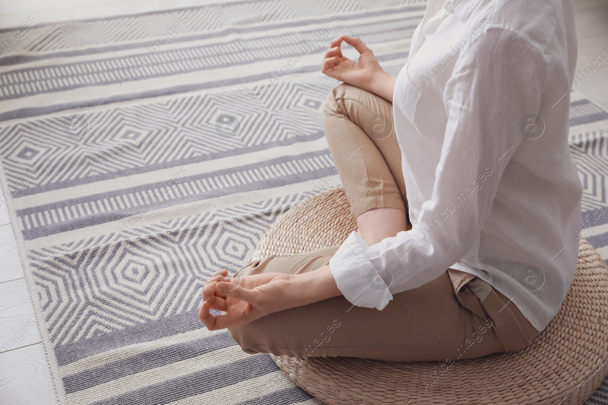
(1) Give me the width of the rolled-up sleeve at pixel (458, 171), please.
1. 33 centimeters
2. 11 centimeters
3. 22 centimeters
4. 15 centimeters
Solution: 4
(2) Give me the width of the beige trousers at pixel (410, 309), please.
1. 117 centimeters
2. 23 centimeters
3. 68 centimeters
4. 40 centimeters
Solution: 4
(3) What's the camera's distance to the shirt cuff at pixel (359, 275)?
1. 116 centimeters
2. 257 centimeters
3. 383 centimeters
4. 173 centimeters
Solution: 1
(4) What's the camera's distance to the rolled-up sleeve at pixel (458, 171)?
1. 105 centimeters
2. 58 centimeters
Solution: 1
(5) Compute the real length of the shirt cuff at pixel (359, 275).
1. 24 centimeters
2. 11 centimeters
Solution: 2
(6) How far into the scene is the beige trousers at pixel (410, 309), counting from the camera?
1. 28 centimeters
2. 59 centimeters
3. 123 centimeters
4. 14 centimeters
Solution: 3
